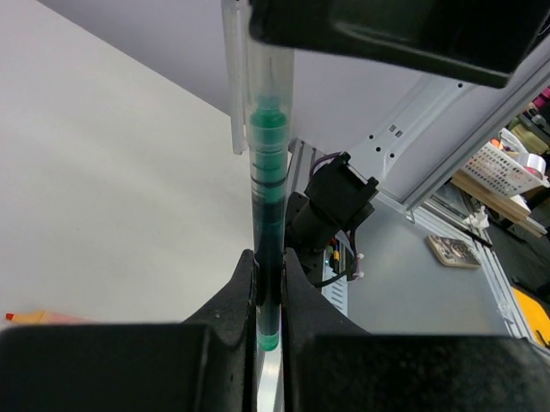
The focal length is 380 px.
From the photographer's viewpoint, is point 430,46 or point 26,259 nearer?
point 430,46

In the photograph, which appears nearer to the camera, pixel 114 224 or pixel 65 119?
pixel 114 224

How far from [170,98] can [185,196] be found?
24.5cm

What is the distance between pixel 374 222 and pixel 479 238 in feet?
1.331

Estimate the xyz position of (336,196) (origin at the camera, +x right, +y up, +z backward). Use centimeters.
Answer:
(7.8, 1.2, -48.4)

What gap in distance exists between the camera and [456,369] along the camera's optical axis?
0.032m

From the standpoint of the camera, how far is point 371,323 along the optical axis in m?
0.534

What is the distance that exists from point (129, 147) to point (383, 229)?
49.0 cm

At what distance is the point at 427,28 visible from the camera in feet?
0.229

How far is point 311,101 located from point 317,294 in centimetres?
72.0

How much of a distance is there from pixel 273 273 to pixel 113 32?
0.792m

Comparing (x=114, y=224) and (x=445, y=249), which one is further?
(x=445, y=249)

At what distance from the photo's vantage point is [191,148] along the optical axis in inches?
23.65

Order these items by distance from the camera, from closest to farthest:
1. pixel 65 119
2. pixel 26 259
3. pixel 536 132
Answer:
pixel 26 259 < pixel 65 119 < pixel 536 132

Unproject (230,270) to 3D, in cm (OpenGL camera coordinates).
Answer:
(-5.5, -8.0, -46.7)

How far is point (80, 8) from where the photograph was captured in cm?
72.6

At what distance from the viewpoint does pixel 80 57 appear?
616 millimetres

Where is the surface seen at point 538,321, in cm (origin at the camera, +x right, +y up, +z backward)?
(130.1, -57.3, -184.3)

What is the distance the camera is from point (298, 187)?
0.684m

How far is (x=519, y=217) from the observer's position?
111.2 centimetres

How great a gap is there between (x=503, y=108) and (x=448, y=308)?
0.388m

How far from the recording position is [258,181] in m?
0.095

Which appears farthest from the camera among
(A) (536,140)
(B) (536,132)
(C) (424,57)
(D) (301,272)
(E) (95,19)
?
(B) (536,132)
